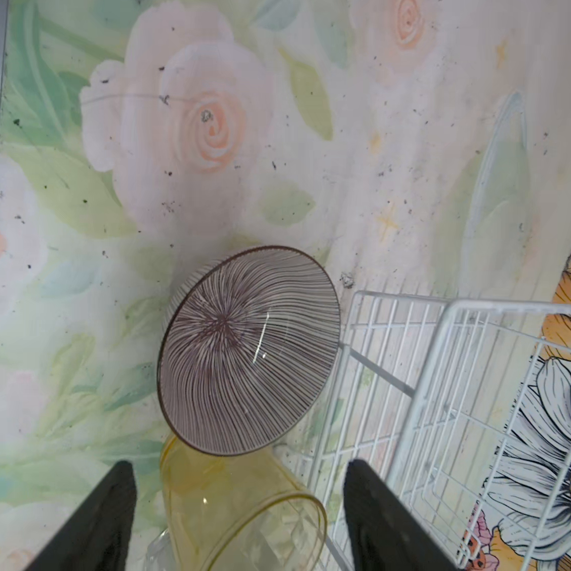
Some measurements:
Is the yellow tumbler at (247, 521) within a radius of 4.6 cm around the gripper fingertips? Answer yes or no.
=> no
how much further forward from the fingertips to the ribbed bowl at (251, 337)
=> Estimated 13.2 cm.
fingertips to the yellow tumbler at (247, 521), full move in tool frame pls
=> It's 0.5 cm to the right, 7.7 cm down and 3.4 cm forward.
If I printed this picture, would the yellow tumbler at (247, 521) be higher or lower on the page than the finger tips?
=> The yellow tumbler at (247, 521) is lower in the picture.
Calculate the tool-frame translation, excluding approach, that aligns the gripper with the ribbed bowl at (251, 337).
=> The alignment correction needed for the ribbed bowl at (251, 337) in the tool frame is 1.0 cm to the right and 4.8 cm down.
